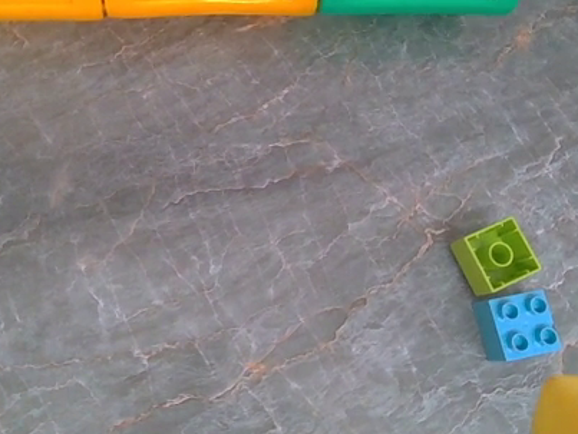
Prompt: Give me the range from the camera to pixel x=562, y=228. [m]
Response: 0.343

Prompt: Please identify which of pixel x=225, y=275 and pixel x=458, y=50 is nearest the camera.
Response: pixel x=225, y=275

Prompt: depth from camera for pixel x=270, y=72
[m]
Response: 0.340

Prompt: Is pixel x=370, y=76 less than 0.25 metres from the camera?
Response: no

